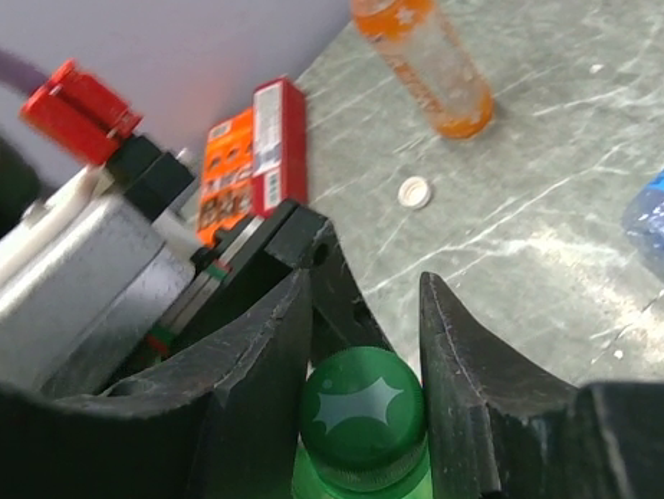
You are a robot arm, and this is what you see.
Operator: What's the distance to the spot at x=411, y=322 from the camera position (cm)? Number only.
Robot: 50.6
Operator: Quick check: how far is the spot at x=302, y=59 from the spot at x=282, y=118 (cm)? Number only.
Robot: 14.5
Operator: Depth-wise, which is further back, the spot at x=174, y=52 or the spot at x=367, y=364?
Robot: spot at x=174, y=52
